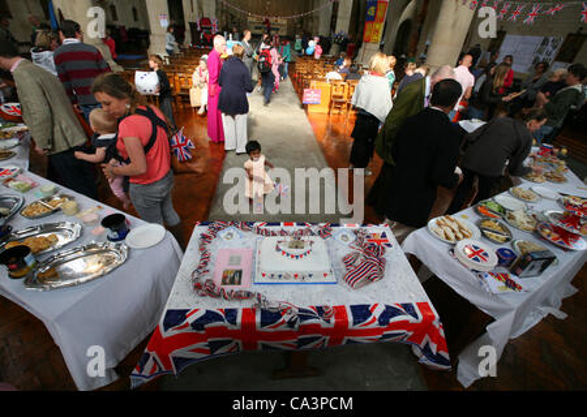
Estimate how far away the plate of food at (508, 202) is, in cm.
251.5
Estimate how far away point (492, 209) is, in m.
2.36
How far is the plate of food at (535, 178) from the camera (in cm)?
304.1
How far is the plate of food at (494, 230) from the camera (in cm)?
208.4
